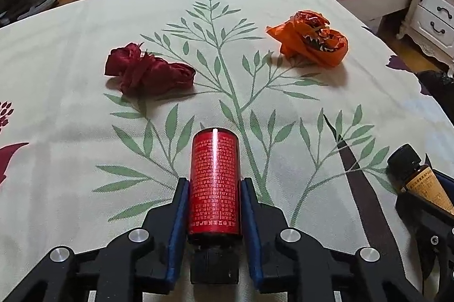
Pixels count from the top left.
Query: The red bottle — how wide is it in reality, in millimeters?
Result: Approx. 20 millimeters.
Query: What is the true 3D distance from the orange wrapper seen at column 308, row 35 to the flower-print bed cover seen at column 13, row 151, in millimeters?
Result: Approx. 226 millimeters.
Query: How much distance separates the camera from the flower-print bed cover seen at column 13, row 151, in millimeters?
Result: Approx. 138 millimeters.
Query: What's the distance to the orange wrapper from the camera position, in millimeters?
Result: Approx. 179 millimeters.
